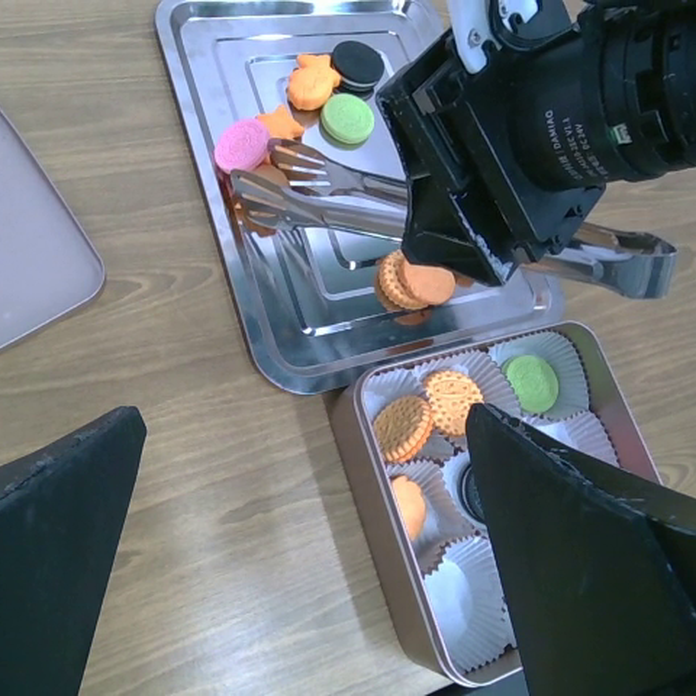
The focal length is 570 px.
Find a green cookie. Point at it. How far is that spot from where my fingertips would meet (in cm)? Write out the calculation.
Where the fingertips would meet: at (302, 420), depth ≈ 14.9 cm
Green cookie: at (531, 376), depth ≈ 42.2 cm
Forward = object depth − fingertip depth = 42.2 − 14.9 = 27.3 cm
Right of the fingertips ≈ 16.8 cm
Down from the fingertips ≈ 0.0 cm
Straight-line distance = √(forward² + right² + down²) = √(27.3² + 16.8² + 0.0²) = 32.1 cm
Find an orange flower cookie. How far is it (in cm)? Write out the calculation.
Position in the image: (312, 83)
Edge pixels: (289, 80), (338, 84)
Apparent size = √((338 − 289)² + (84 − 80)²) = 49 px
Real size ≈ 4.0 cm
Distance = focal length × real size / apparent size = 570 × 4.0 / 49 = 46.5 cm
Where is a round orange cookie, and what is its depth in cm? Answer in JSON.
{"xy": [402, 427], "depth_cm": 36.1}
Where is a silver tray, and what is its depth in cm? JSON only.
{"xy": [315, 325], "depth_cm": 40.6}
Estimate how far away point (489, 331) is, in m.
0.436
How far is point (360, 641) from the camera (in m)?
0.349
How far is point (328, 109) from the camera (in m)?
0.457
